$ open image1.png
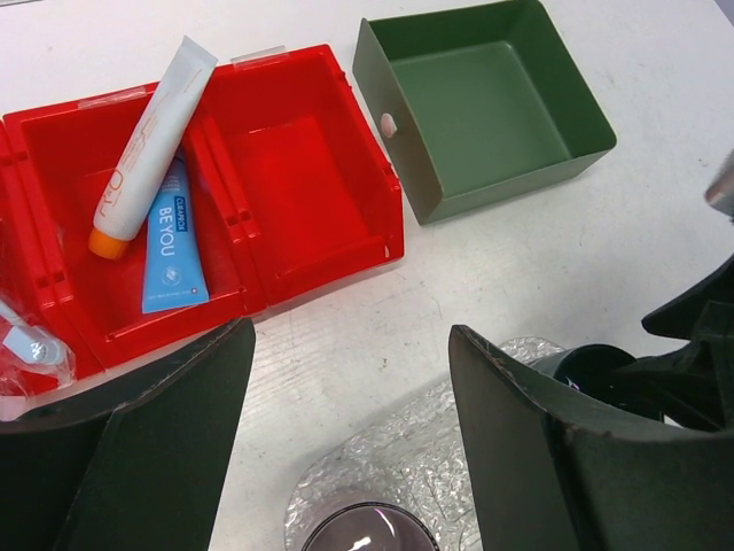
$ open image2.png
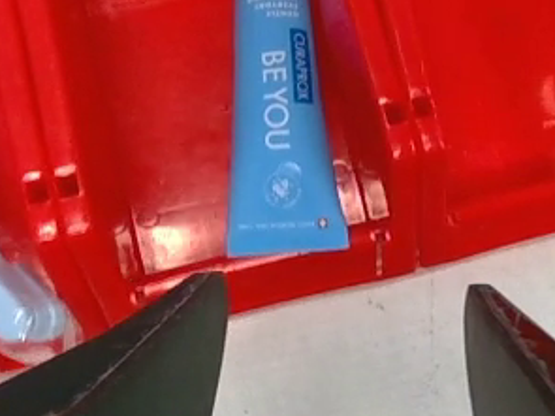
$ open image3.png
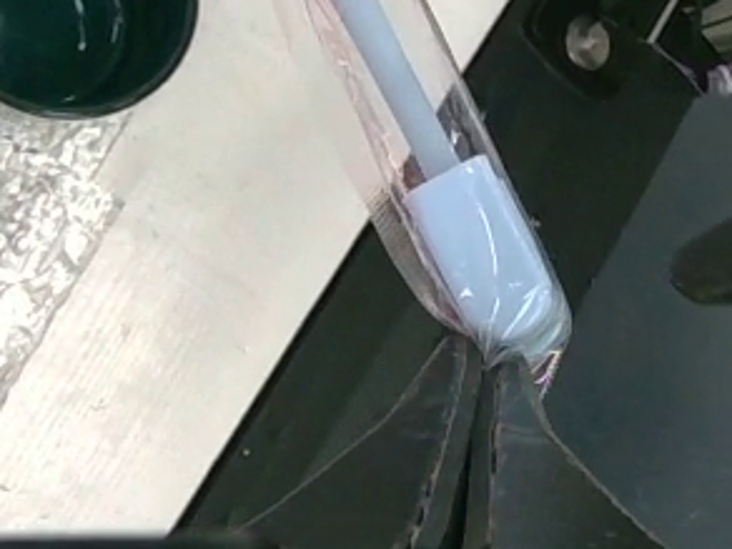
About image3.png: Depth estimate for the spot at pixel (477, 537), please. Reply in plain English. Looks like 3.0 in.
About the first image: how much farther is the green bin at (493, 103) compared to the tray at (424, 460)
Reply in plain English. Around 4.5 in, I think.
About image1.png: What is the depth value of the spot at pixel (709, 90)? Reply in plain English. The spot at pixel (709, 90) sits about 21.5 in away.
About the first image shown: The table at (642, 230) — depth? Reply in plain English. I'd estimate 18.4 in.
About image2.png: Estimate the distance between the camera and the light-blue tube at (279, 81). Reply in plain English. About 11.4 in.
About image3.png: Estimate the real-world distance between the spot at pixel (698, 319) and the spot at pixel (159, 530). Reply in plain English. Approximately 13.3 in.
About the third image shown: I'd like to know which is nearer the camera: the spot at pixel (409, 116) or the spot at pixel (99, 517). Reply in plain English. The nearer one is the spot at pixel (409, 116).
